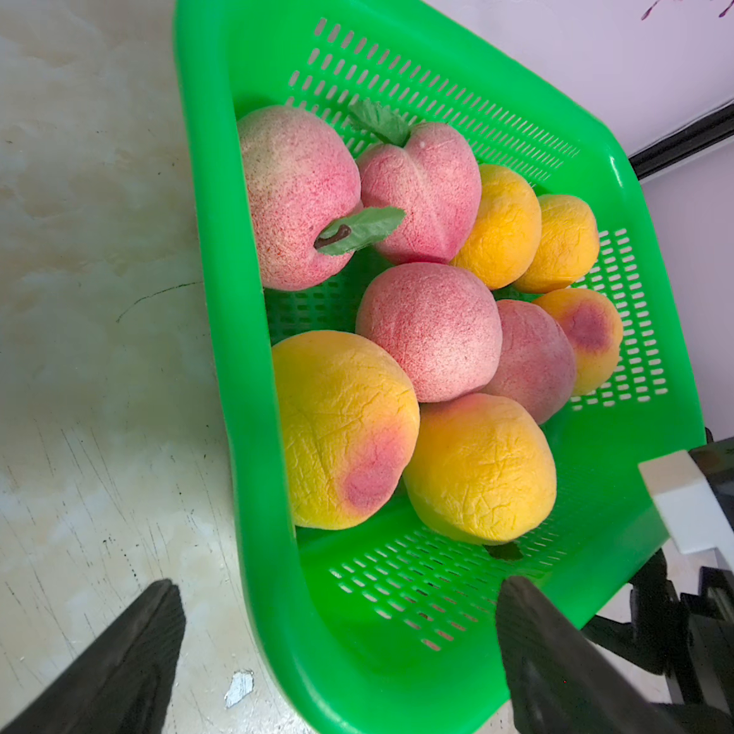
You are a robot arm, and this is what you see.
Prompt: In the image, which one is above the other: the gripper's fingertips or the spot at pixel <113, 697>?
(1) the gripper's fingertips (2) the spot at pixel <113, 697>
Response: (1) the gripper's fingertips

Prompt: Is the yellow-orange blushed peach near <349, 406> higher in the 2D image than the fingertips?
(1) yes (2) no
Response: (1) yes

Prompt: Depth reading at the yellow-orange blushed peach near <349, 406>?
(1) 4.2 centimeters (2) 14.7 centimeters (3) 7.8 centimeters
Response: (2) 14.7 centimeters

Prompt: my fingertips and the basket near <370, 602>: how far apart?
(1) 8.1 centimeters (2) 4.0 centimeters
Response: (1) 8.1 centimeters

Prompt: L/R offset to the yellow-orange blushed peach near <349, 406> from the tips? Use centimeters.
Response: right by 0.5 centimeters

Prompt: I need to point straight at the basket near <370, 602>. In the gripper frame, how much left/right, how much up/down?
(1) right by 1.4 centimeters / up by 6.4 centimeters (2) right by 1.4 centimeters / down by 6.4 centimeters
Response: (2) right by 1.4 centimeters / down by 6.4 centimeters

